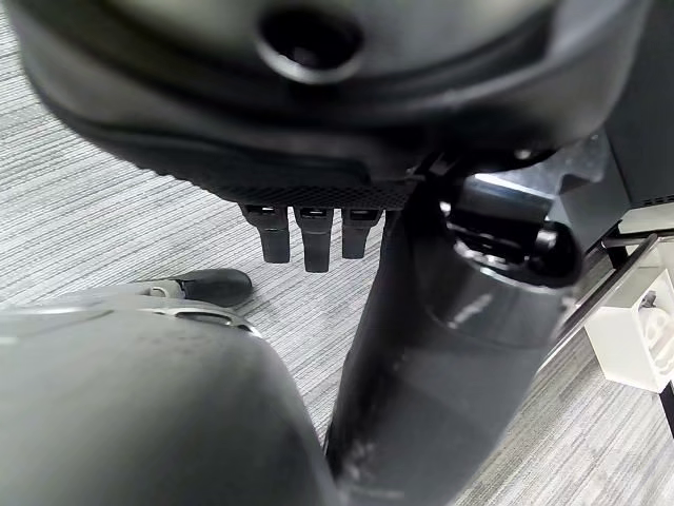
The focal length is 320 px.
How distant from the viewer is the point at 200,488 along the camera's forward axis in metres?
0.083

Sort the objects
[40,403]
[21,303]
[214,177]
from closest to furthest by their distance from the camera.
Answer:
[214,177] < [40,403] < [21,303]

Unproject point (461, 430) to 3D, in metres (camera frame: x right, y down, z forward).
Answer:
(0.030, 0.045, 0.087)

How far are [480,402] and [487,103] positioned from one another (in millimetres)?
69

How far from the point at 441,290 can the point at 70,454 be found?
105mm

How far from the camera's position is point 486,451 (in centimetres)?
8.9

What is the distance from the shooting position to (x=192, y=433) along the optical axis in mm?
101

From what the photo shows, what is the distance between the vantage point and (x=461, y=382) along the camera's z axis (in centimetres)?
7.9

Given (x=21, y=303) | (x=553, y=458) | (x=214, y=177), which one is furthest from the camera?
(x=553, y=458)

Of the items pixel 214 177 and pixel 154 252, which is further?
pixel 154 252

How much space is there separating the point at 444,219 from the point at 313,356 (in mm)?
635

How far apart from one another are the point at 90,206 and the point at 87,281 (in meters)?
0.125

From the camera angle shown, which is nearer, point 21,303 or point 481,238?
point 481,238

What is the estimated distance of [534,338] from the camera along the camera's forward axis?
72 millimetres

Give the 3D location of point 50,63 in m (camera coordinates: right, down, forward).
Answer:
(-0.045, -0.030, 0.047)

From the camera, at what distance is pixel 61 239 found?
1.688ft

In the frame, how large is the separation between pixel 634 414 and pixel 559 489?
40.4 cm

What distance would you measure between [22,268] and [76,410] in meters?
0.588

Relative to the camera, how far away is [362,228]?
0.425 ft

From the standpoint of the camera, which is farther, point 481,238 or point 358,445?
point 358,445

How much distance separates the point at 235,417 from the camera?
0.114 metres

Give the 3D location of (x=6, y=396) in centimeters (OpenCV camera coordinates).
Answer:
(-11.1, 4.2, 10.1)

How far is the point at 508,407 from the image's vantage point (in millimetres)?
81
